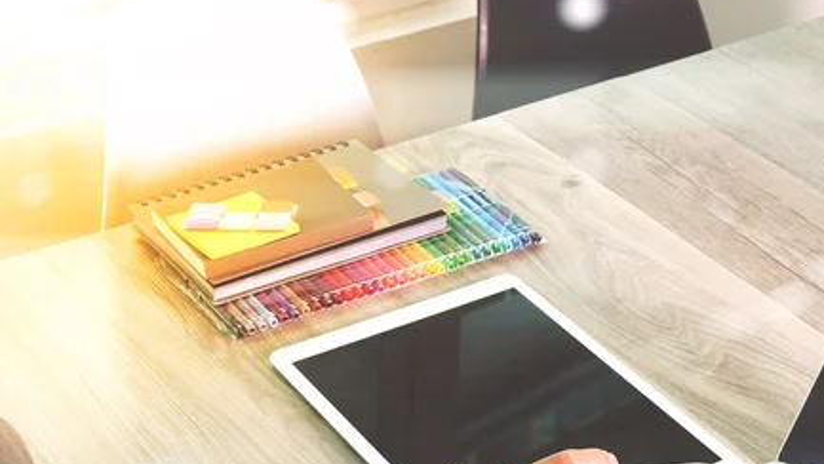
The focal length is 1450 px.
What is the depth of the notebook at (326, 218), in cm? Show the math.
Opposite edges: (166, 256), (415, 178)
Actual size ≈ 26.4 cm
Apparent size = √((415 - 166)² + (256 - 178)²) = 261 px
Distance from the camera = focal length · actual size / apparent size = 1450 · 26.4 / 261 = 146.7 cm
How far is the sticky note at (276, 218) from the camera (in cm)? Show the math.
Opposite edges: (256, 215), (296, 215)
Actual size ≈ 3.9 cm
Apparent size = 296 - 256 = 40 px
Distance from the camera = focal length · actual size / apparent size = 1450 · 3.9 / 40 = 141.4 cm
